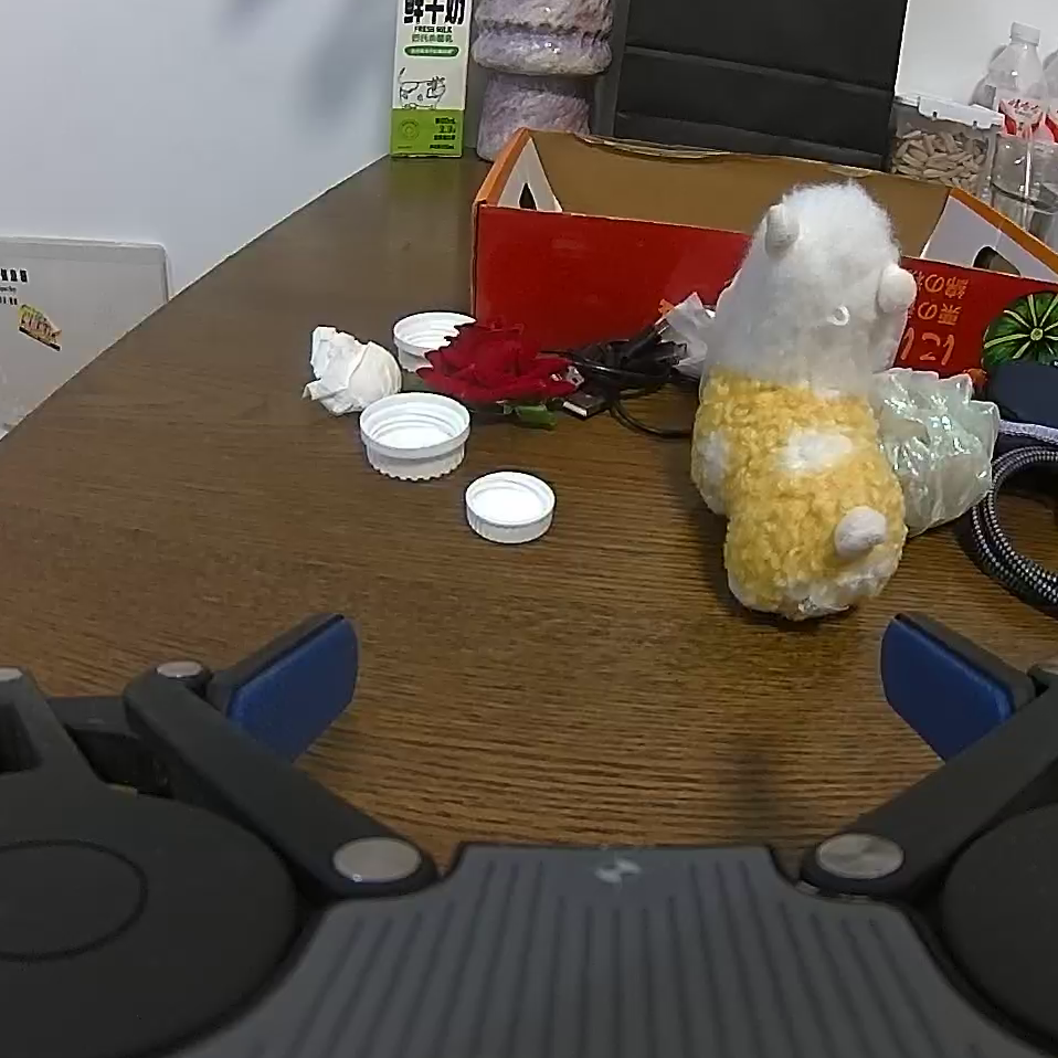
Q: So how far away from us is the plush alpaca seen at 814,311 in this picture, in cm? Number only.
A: 24.5
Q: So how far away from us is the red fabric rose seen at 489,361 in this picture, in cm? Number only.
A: 32.7
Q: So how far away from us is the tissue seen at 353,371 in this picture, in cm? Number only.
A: 32.8
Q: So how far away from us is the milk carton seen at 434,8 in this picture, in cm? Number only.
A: 71.1
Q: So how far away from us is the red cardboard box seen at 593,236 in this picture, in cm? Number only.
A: 36.4
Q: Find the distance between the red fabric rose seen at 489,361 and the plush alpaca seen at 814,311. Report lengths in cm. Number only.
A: 13.8
